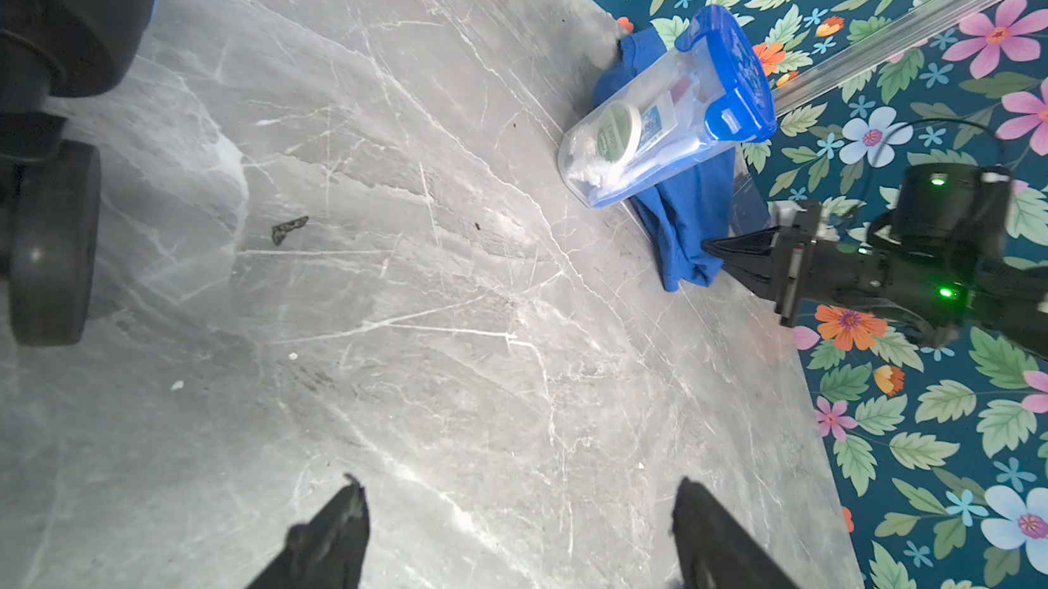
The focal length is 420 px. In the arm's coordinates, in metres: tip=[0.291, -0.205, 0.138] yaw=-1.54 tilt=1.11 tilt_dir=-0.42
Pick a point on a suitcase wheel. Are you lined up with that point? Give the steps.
Suitcase wheel: at (50, 238)
Going straight down, the gripper lands at: (322, 508)
Offset right in the picture: about -0.098 m
Offset up in the picture: about 0.059 m
Picture right, in the arm's axes = (cos(yaw), sin(yaw)) = (cos(-1.54), sin(-1.54)) = (0.031, -1.000)
Picture up, in the arm's axes = (-sin(yaw), cos(yaw)) = (1.000, 0.031)
Move = offset right * picture right + offset up * picture up = -0.098 * (0.031, -1.000) + 0.059 * (1.000, 0.031) = (0.056, 0.100) m
Target = tip + move = (0.291, -0.205) + (0.056, 0.100) = (0.347, -0.105) m
Distance to move = sqrt(0.056^2 + 0.100^2) = 0.115 m
Lined up (within 0.02 m)? 0.115 >= 0.02, so no
